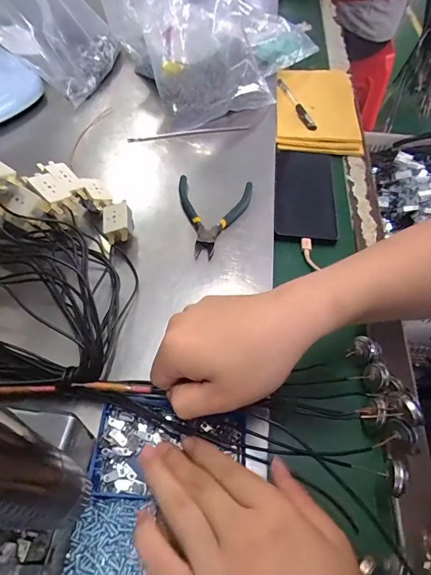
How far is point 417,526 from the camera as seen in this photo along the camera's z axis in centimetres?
29.3

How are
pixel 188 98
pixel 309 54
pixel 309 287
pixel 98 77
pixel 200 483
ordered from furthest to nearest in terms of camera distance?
1. pixel 309 54
2. pixel 98 77
3. pixel 188 98
4. pixel 309 287
5. pixel 200 483

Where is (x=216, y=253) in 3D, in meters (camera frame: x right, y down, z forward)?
(0.001, -0.037, 0.415)

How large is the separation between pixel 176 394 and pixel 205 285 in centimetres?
15.4

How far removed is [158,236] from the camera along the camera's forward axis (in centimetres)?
43.0

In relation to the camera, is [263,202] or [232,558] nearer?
[232,558]

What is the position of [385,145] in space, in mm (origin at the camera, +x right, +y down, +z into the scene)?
(655, -547, 1470)

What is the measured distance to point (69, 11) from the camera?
571 millimetres

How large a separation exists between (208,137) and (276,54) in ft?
0.746

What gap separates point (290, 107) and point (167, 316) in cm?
44.3

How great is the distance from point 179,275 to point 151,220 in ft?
0.281

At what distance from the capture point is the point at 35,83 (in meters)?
0.563

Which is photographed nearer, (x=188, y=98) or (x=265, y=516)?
(x=265, y=516)

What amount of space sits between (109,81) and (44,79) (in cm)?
10.6

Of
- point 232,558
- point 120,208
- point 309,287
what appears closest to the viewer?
point 232,558

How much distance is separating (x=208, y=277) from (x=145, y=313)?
0.248ft

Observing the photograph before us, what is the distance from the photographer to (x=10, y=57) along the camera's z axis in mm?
550

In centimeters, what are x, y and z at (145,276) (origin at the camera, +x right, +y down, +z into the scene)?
(-7.3, -1.2, 40.0)

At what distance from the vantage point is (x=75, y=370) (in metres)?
0.306

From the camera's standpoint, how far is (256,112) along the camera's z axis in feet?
1.926

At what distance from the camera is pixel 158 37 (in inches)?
22.29

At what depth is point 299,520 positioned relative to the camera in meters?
0.211

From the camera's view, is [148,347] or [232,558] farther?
[148,347]
